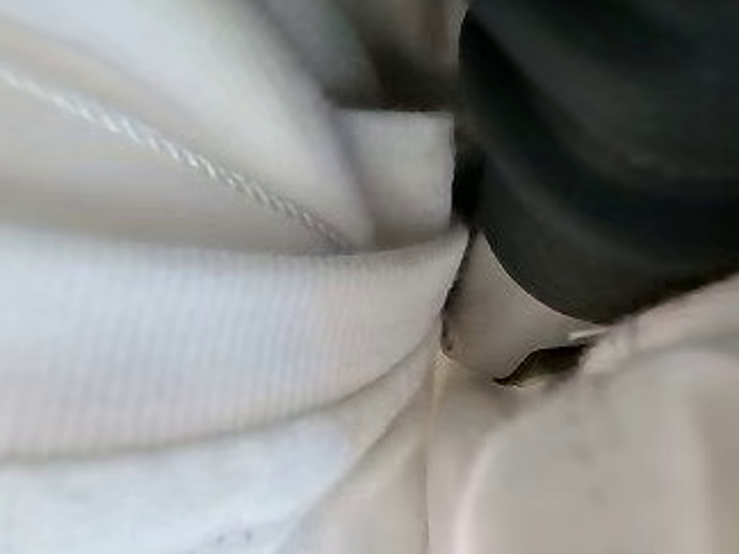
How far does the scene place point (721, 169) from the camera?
65mm

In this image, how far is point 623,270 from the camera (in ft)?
0.243

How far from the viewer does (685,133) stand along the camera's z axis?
0.206 ft

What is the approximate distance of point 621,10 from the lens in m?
0.062

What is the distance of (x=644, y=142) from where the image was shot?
2.54 inches

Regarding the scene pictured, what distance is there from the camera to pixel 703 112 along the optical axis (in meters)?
0.062
